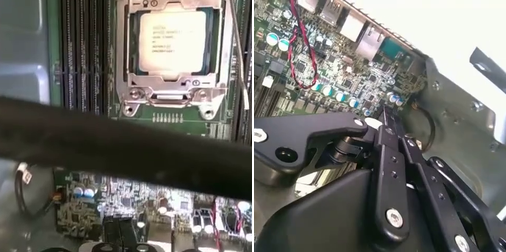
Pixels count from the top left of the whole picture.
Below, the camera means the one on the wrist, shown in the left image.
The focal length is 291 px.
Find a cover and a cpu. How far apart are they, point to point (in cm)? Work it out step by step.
Cover: pixel (126, 41), depth ≈ 20.2 cm
Cpu: pixel (176, 36), depth ≈ 19.1 cm
Offset across the image ≈ 3.2 cm
Depth offset = 20.2 − 19.1 = 1.1 cm
Straight-line distance = √(offset across the image² + depth offset²) = √(3.2² + 1.1²) = 3.4 cm
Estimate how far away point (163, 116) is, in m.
0.211
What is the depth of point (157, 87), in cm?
20.2
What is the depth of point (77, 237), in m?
0.252
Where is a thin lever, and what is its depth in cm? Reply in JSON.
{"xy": [236, 41], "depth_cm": 18.7}
